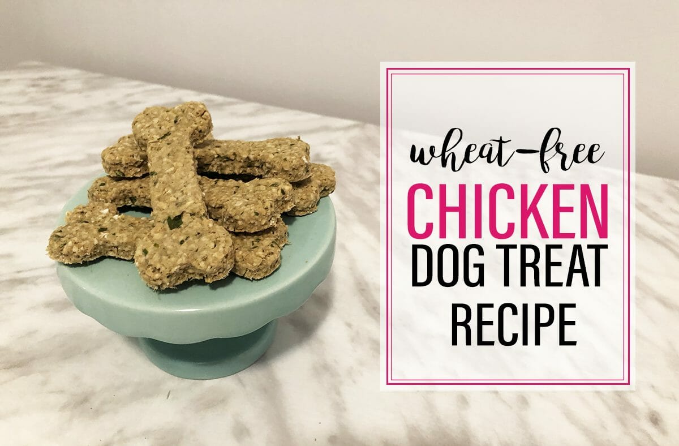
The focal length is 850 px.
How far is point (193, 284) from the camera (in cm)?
42.7
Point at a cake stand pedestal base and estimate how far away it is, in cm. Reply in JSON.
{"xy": [210, 354], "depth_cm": 49.3}
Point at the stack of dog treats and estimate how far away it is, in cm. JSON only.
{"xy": [191, 201], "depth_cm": 42.8}
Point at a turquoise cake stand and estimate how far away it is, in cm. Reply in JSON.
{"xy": [203, 307], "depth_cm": 41.5}
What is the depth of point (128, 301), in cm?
41.8
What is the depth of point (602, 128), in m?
0.70
